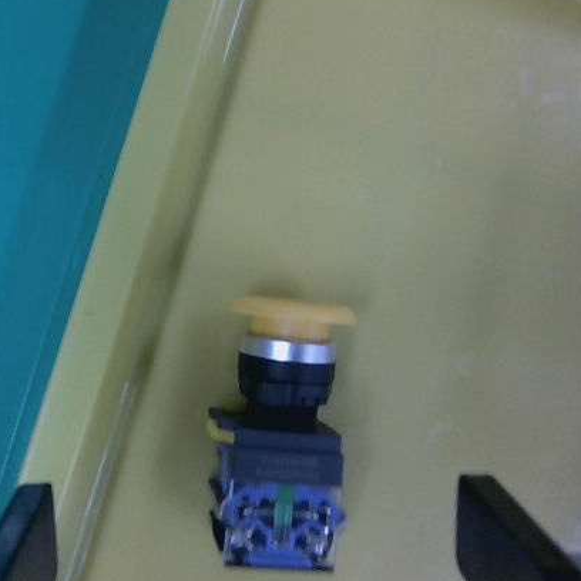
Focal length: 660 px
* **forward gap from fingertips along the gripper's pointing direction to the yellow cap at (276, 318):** 37 millimeters
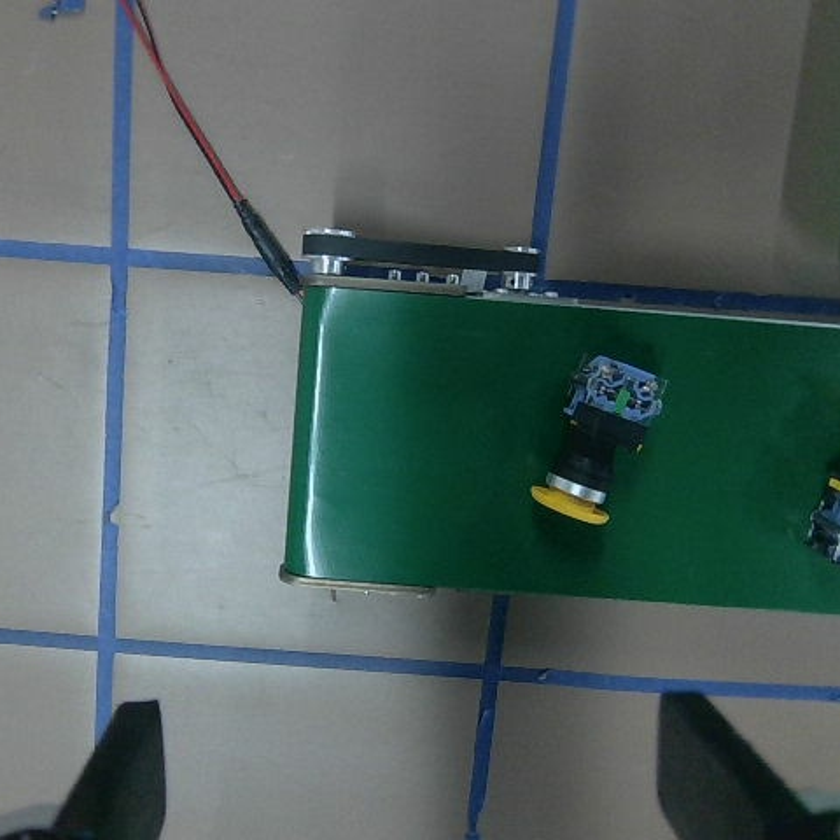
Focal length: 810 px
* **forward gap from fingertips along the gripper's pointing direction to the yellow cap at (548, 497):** 236 millimeters
